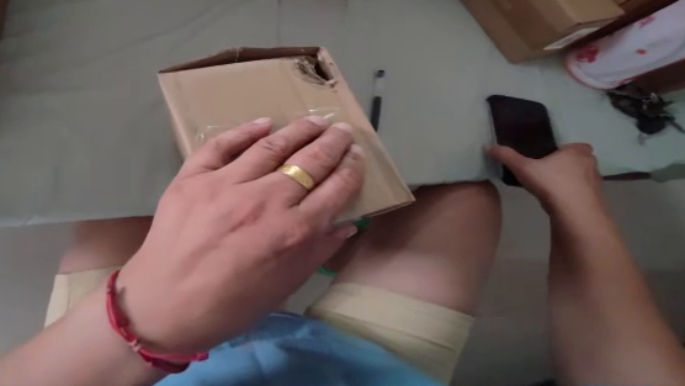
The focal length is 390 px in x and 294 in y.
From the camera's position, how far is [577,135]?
594 mm

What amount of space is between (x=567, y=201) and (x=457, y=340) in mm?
248

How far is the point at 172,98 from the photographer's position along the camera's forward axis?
7.88 inches

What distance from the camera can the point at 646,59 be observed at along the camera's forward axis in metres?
0.55

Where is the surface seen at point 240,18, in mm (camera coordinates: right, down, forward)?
(-127, -294, 443)

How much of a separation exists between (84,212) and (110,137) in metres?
0.10

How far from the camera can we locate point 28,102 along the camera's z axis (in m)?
0.34

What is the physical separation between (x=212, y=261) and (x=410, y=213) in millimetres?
396

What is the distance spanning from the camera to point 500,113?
21.81 inches

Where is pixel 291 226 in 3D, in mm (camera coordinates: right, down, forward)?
(-23, 18, 173)

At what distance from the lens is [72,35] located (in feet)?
1.19

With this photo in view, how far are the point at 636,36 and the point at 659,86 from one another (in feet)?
0.47

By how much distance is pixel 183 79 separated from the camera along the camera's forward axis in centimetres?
20.5

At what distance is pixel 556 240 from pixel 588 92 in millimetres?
339

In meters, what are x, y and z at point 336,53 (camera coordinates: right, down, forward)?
(-0.005, -0.241, 0.487)

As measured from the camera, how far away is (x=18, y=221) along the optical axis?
334mm

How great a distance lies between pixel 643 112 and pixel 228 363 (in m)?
0.69

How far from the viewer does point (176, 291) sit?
17.2 centimetres
